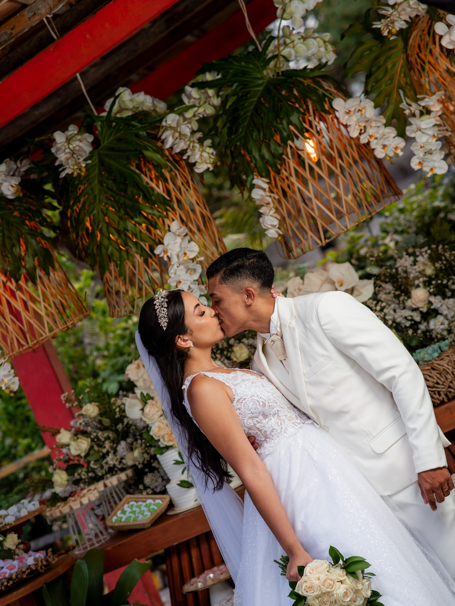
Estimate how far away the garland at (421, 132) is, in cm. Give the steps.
Endpoints: (421, 96), (428, 176)
Real span ≈ 26.0 cm
Apparent span = √((428 − 421)² + (176 − 96)²) = 80 px
Focal length ≈ 1790 px
Depth = focal length × real span / apparent span = 1790 × 26.0 / 80 = 581.8 cm
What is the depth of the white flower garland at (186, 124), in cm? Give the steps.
Endpoints: (196, 87), (196, 172)
Real span ≈ 28.1 cm
Apparent span = 172 − 87 = 85 px
Depth = focal length × real span / apparent span = 1790 × 28.1 / 85 = 591.8 cm
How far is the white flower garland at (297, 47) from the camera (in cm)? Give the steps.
Endpoints: (267, 51), (335, 49)
Real span ≈ 22.4 cm
Apparent span = √((335 − 267)² + (51 − 49)²) = 68 px
Depth = focal length × real span / apparent span = 1790 × 22.4 / 68 = 589.6 cm
